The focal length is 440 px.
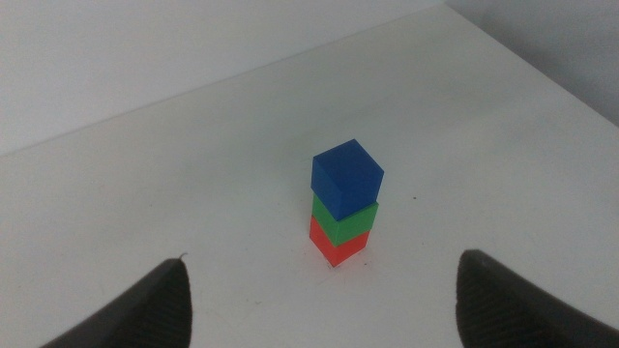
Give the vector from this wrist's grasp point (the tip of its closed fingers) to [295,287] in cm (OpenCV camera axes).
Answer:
(-2.0, 9.8, 38.1)

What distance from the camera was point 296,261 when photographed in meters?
0.520

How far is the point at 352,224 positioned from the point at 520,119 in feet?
1.275

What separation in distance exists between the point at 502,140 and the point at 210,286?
18.30 inches

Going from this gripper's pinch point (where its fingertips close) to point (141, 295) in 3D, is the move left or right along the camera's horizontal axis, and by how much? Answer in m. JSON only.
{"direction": "left", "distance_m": 0.040}

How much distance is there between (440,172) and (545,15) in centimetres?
49.4

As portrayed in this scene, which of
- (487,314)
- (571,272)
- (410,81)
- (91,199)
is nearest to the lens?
(487,314)

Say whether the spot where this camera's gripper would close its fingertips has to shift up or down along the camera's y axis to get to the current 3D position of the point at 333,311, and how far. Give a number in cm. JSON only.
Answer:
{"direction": "down", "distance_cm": 12.1}

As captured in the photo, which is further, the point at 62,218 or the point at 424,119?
the point at 424,119

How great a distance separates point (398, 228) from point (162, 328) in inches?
18.92

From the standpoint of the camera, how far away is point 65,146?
2.022 ft

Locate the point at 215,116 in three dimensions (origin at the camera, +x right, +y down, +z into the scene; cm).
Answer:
(-14.3, -8.8, 66.9)

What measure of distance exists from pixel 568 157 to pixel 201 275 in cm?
53.6

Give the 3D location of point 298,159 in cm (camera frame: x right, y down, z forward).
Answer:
(-1.5, -2.2, 62.4)

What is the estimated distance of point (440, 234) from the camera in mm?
552

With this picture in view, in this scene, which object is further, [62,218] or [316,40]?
[316,40]

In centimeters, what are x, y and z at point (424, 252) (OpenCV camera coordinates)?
(14.0, 9.6, 53.4)

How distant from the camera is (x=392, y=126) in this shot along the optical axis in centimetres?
67.0

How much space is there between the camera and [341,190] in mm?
400

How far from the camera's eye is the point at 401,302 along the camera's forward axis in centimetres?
49.5

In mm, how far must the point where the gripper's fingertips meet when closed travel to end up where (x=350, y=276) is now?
404

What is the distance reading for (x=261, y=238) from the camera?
538 mm

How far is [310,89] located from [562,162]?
391 millimetres

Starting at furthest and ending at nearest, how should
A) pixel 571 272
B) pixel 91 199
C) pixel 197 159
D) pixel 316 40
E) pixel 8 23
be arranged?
pixel 316 40
pixel 197 159
pixel 91 199
pixel 571 272
pixel 8 23

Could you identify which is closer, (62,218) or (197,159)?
(62,218)

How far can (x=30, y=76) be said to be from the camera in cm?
54.9

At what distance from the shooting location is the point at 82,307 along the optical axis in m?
0.478
